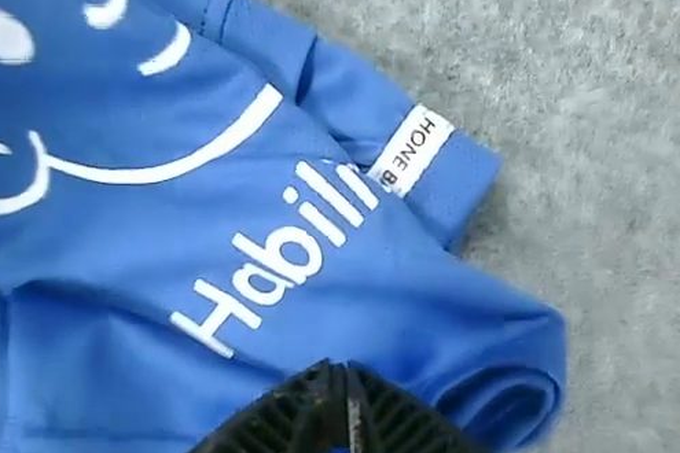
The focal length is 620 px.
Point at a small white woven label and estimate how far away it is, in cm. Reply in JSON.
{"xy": [408, 150], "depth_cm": 15.0}
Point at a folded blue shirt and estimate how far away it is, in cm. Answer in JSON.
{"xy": [162, 247], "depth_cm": 14.6}
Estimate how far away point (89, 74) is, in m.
0.14
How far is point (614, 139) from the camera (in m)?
0.18
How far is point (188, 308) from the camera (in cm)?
14.9
